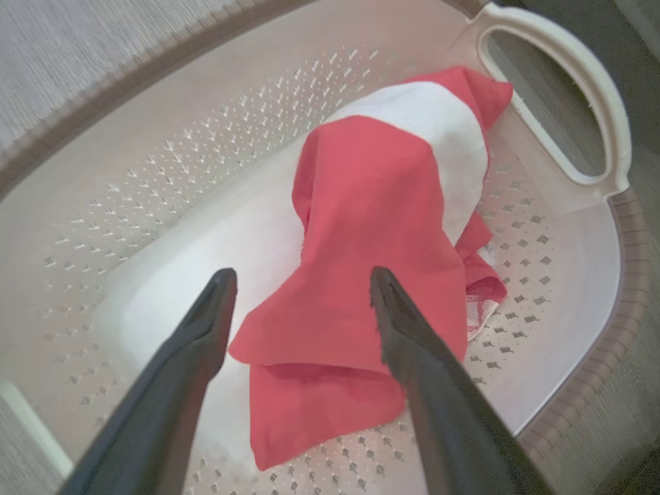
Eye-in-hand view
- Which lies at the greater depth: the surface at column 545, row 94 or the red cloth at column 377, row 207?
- the surface at column 545, row 94
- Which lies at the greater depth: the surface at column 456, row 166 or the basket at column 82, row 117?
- the surface at column 456, row 166
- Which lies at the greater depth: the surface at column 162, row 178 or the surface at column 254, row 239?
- the surface at column 254, row 239
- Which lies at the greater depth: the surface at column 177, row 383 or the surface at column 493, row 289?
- the surface at column 493, row 289
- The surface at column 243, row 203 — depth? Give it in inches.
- 9.5 inches
